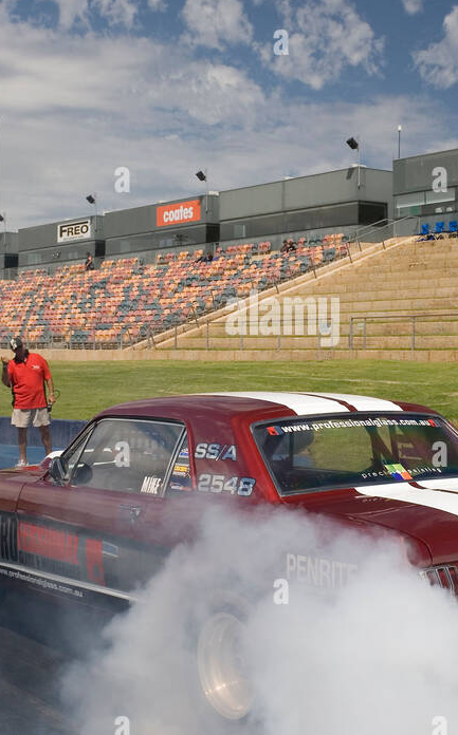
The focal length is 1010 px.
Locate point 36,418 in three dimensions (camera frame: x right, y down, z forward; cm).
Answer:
(-254, 68, 1348)

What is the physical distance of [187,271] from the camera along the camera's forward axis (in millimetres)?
53284

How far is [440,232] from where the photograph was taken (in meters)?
40.5

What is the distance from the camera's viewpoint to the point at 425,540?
366 centimetres

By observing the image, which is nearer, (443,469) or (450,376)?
(443,469)

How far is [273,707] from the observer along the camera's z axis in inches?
147

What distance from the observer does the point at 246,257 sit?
170 feet

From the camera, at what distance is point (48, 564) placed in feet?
17.6

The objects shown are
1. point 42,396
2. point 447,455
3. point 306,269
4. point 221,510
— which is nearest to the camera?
point 221,510

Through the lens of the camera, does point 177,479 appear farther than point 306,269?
No

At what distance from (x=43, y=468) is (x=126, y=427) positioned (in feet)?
2.69

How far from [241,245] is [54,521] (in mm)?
50818

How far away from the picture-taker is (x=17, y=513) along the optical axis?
5.68 metres

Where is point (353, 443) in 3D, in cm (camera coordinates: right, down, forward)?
(58, 35, 467)

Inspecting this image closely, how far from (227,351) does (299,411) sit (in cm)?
2635

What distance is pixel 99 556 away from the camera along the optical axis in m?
4.90

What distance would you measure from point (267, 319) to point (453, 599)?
31036mm

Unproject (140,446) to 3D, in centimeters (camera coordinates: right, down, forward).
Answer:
(-45, 40, 514)

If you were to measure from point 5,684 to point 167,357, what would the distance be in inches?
1164

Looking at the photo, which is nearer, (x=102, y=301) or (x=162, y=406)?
(x=162, y=406)

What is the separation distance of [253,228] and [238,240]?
115 cm

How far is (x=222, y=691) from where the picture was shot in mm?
4113

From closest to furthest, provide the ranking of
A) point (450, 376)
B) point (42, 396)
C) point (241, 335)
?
point (42, 396) → point (450, 376) → point (241, 335)
